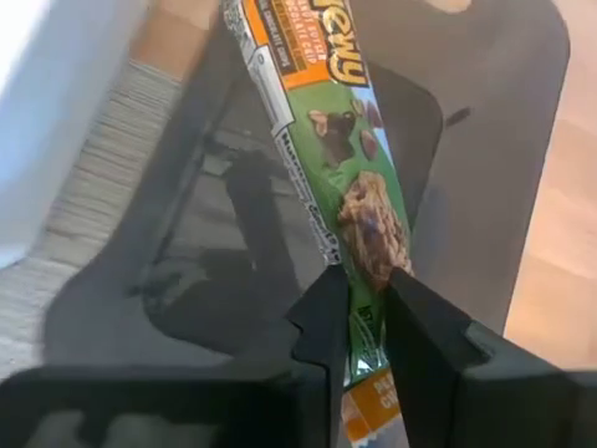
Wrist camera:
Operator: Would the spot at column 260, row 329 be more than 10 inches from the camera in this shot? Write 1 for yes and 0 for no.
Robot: 0
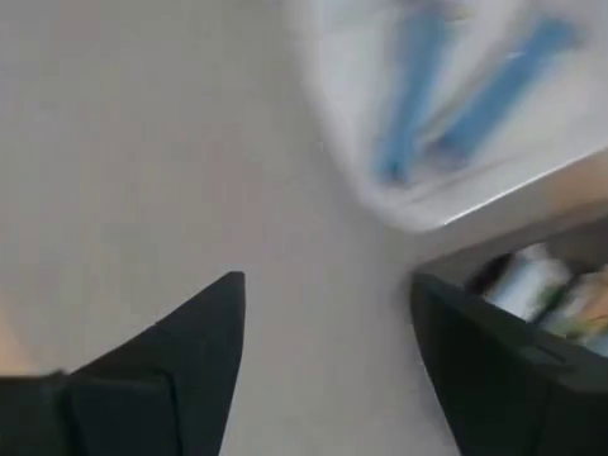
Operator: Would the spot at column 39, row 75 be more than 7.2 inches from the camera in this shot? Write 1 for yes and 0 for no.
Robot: 1
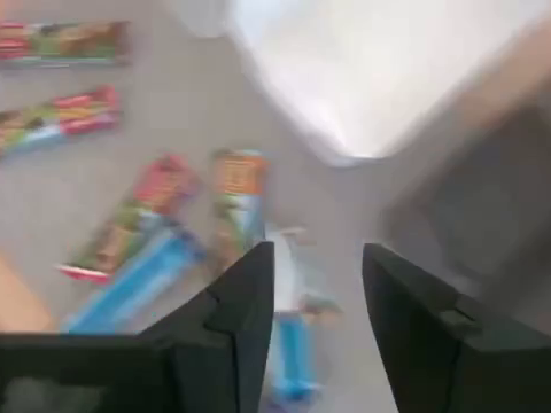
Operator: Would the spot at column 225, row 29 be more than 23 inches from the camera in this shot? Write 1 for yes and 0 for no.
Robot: 0
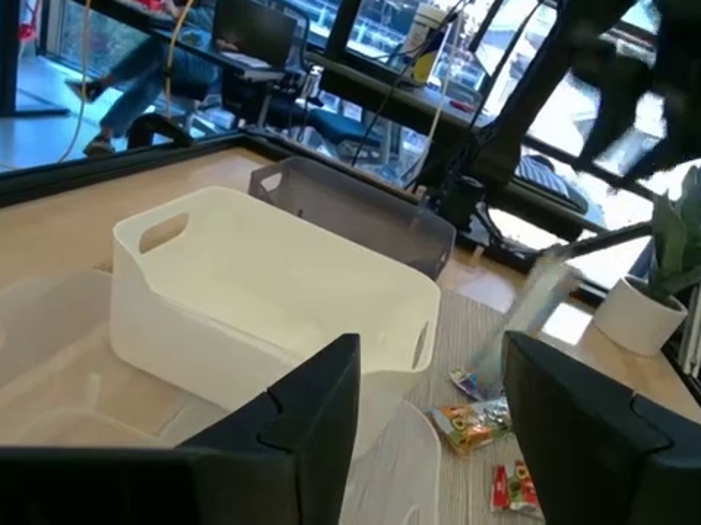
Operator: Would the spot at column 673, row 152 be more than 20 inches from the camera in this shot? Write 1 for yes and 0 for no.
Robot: 0
